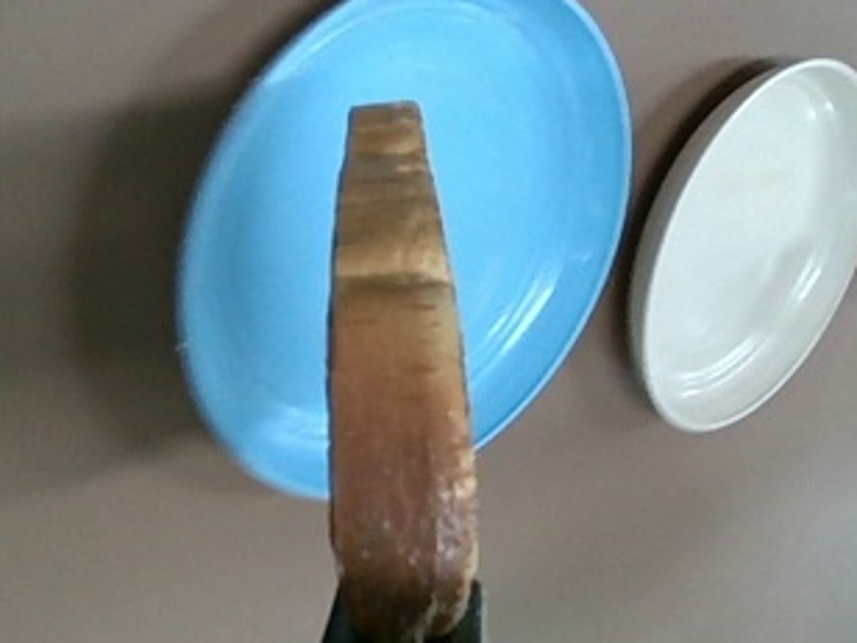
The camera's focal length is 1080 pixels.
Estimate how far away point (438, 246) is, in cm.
17.2
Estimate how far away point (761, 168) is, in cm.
56.2
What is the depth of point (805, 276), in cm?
62.4
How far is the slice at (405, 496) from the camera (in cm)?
14.2
